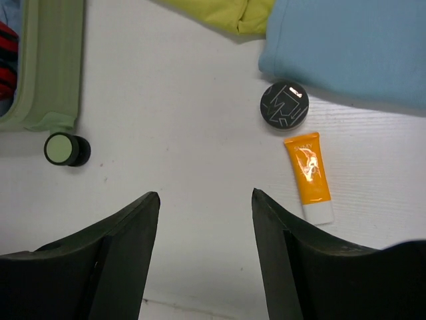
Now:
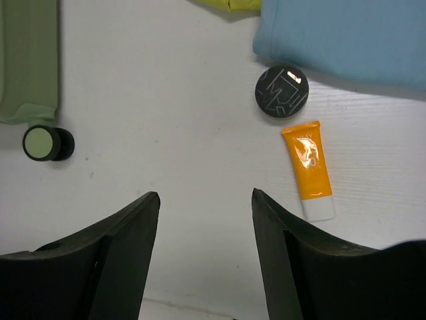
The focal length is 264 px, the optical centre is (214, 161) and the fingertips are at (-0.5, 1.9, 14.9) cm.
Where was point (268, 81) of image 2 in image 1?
[272, 95]
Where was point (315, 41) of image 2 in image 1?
[314, 60]
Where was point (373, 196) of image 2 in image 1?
[370, 202]
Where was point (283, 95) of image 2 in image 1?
[285, 108]
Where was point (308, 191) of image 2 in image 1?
[308, 197]
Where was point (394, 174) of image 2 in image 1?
[389, 182]
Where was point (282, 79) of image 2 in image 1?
[285, 93]
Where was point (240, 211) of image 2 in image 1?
[244, 215]
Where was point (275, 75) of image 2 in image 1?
[279, 90]
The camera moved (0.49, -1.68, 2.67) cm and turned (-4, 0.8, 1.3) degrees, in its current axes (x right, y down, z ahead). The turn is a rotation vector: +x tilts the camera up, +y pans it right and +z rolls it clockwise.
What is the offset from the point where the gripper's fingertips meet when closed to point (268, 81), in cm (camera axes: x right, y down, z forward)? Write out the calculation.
In image 1: (272, 95)
Lens distortion: small
Corrected for the turn = (272, 95) rotated by (4, -0.8, -1.3) degrees = (268, 74)
Shift in y = 74 - 81 = -7 px, too small to triangulate
Estimated depth ~ 30.8 cm
Right of the camera ~ 6.4 cm
Down from the camera ~ -9.5 cm
Offset = (right, down, depth) - fingertips = (6.4, -9.5, 30.8) - (-0.5, 1.9, 14.9) = (6.9, -11.4, 15.9) cm
Between the fingers? no
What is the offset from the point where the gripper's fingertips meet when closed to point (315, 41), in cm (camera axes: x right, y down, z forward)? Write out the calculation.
In image 1: (314, 60)
Lens distortion: small
Corrected for the turn = (314, 60) rotated by (4, -0.8, -1.3) degrees = (310, 37)
Shift in x = 310 - 315 = -5 px, too small to triangulate
Estimated depth ~ 28.6 cm
Right of the camera ~ 11.1 cm
Down from the camera ~ -13.2 cm
Offset = (right, down, depth) - fingertips = (11.1, -13.2, 28.6) - (-0.5, 1.9, 14.9) = (11.6, -15.1, 13.7) cm
Between the fingers? no
